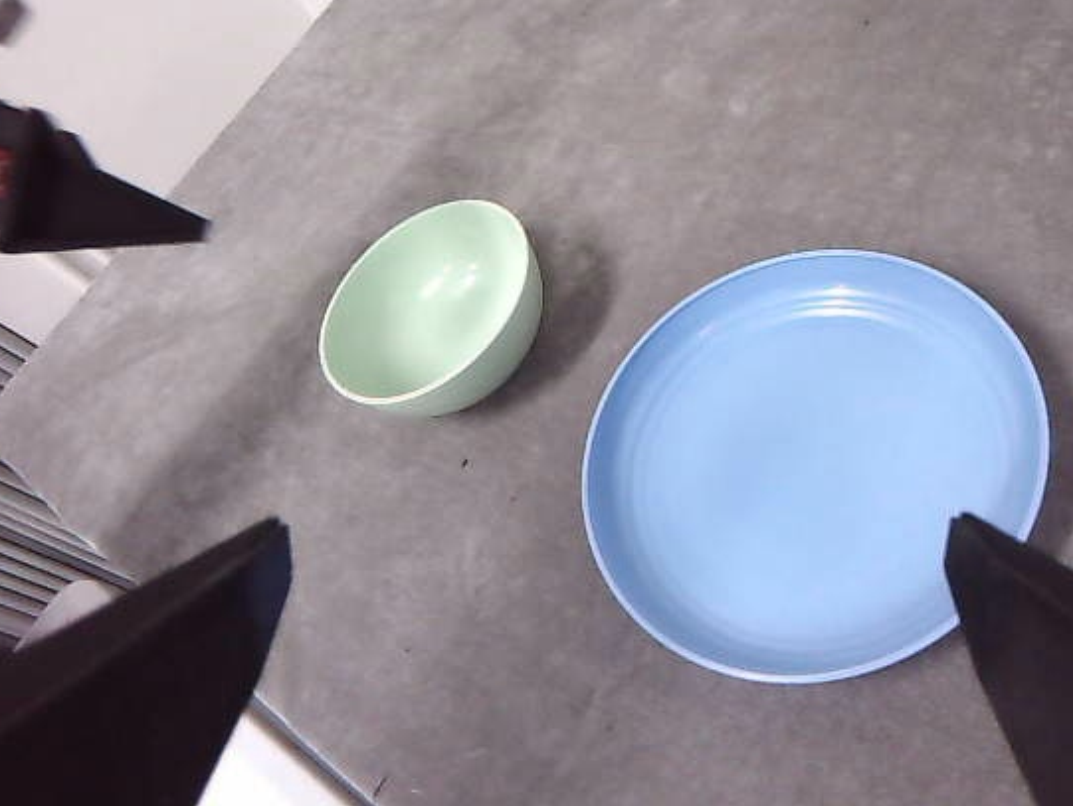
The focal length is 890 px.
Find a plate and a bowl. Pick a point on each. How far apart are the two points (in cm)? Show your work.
Plate: at (816, 462), depth ≈ 39.5 cm
Bowl: at (432, 307), depth ≈ 56.6 cm
Offset in the image plane ≈ 21.8 cm
Depth offset = 56.6 - 39.5 = 17.1 cm
Distance = √(offset in the image plane² + depth offset²) = √(21.8² + 17.1²) = 27.7 cm
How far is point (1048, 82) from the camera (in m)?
0.46
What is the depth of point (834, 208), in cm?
47.4
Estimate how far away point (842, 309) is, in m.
0.43
